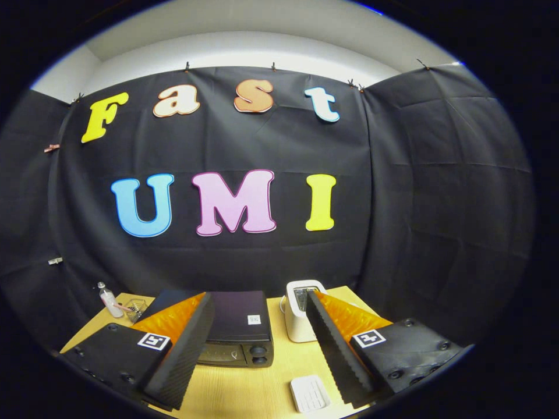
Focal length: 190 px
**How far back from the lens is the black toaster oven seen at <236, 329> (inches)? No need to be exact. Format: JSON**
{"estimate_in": 13}

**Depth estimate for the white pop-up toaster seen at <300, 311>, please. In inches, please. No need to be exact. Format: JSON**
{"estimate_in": 18}

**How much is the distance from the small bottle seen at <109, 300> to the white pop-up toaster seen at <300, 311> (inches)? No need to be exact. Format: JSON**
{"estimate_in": 27}

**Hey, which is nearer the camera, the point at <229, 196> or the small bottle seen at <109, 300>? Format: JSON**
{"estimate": "small bottle seen at <109, 300>"}

